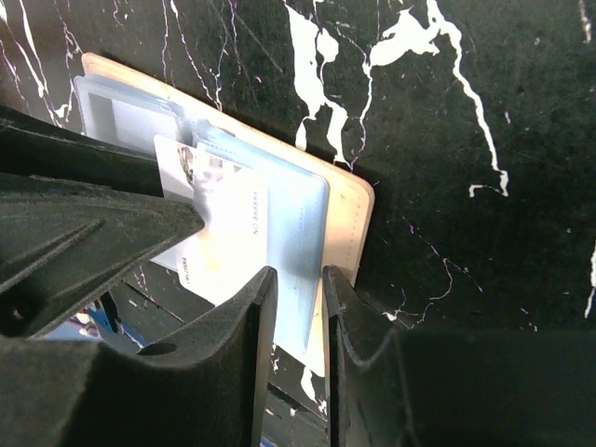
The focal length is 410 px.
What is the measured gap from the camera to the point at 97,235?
147 mm

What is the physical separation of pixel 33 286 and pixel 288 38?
0.407ft

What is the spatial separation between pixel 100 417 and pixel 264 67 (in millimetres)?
119

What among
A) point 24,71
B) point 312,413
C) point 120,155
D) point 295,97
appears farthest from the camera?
point 24,71

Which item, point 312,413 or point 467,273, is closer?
point 467,273

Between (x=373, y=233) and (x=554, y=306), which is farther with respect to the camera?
(x=373, y=233)

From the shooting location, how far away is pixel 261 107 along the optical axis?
0.469ft

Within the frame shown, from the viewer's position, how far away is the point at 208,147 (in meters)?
0.15

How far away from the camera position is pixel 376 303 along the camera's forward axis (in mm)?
149

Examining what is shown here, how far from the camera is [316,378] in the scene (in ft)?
0.66

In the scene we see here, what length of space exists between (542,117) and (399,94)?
0.04m

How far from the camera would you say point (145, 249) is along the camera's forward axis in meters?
0.16

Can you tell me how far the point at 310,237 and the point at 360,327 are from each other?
0.205 feet

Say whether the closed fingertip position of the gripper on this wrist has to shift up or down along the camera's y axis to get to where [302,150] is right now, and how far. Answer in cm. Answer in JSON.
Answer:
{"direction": "up", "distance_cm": 4.4}

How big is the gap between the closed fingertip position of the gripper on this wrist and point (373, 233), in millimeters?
33

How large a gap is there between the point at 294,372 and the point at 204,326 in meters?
0.14

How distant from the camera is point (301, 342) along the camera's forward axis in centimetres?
17.5

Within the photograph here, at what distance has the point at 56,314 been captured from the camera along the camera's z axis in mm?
154

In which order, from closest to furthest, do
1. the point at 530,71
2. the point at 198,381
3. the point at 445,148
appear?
the point at 198,381
the point at 530,71
the point at 445,148

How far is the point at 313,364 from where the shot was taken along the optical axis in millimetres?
188

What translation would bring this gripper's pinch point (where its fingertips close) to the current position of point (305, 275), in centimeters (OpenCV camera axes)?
(0.3, 0.1, 0.6)

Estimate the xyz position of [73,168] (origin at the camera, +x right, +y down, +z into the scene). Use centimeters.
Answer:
(-8.9, -2.2, 16.4)

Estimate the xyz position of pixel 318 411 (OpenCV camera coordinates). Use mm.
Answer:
(11, 100, 214)

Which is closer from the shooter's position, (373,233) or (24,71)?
(373,233)

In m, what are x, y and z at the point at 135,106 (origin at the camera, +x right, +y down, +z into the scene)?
(-0.068, -0.049, 0.172)

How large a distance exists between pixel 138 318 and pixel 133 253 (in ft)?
0.68

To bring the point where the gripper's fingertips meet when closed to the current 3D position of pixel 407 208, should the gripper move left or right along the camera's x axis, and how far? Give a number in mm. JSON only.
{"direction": "right", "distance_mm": 34}
